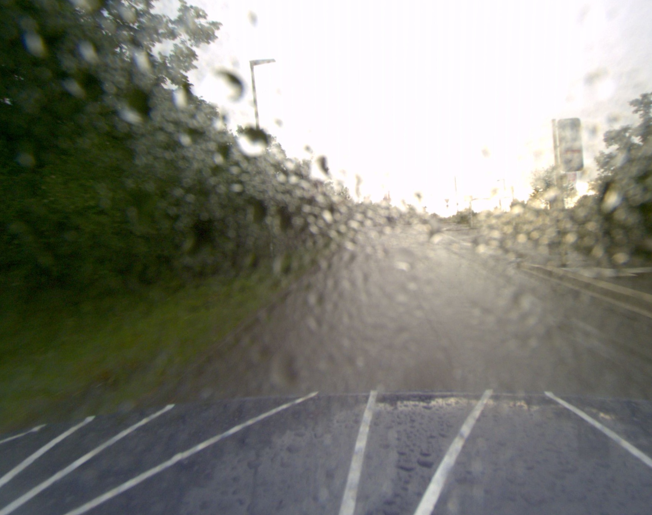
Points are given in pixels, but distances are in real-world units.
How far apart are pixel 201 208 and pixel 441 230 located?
68.2 ft

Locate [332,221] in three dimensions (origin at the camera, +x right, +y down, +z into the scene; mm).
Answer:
(480, -2147, 19814)

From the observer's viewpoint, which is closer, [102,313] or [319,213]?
[102,313]

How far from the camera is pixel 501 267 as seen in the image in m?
9.13

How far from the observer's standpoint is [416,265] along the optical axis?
34.5 feet

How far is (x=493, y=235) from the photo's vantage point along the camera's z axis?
1702 centimetres

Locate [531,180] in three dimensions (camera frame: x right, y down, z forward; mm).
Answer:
(28289, -10440, 42211)

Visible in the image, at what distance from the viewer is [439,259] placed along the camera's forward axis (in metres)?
11.6

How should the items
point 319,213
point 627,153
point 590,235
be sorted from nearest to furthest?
point 627,153 → point 590,235 → point 319,213

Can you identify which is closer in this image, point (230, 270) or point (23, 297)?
point (23, 297)

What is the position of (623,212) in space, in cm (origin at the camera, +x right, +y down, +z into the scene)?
(822, -119, 822)

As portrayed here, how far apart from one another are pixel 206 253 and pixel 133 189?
79.2 inches

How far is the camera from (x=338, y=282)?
899 cm

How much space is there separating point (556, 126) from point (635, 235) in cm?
415

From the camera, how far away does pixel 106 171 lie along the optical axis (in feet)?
24.2

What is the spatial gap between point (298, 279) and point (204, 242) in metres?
2.43

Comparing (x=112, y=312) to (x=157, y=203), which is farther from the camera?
(x=157, y=203)

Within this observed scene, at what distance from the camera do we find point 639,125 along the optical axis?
28.4 ft

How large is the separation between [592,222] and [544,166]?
39931 mm

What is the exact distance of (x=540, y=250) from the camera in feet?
36.0

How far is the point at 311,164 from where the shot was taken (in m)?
29.7

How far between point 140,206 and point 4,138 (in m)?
4.02

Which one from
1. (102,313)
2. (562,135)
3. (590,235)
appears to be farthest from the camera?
(590,235)
